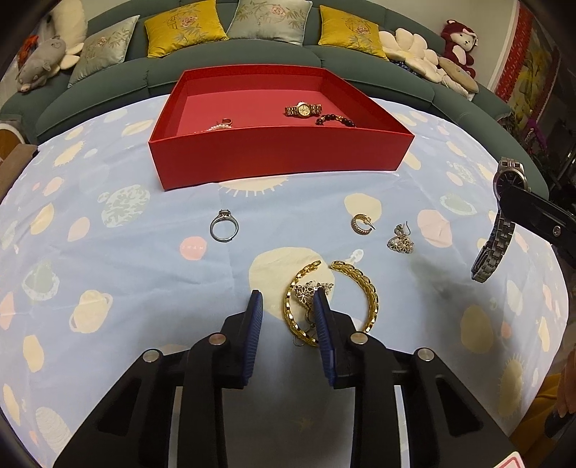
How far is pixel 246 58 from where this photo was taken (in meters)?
0.623

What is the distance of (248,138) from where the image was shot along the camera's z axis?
148 millimetres

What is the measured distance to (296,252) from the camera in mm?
149

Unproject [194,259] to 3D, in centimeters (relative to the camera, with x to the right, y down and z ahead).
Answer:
(-6.1, 1.1, 13.6)

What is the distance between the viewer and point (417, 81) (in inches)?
31.58

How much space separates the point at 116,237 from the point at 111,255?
0.016m

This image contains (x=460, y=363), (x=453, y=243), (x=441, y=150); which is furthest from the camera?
(x=441, y=150)

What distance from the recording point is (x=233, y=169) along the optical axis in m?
0.170

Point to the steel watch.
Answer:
(496,222)

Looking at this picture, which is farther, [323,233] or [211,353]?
[323,233]

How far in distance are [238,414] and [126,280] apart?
11.0 centimetres

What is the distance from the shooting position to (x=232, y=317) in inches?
3.87

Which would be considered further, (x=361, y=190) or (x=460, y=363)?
(x=361, y=190)

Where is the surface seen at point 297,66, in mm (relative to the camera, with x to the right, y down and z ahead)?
(13, -291, 285)

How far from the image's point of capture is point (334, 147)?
17.6 centimetres

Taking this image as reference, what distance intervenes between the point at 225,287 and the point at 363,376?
0.094 metres

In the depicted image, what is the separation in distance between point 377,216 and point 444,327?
107 mm

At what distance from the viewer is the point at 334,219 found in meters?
0.169
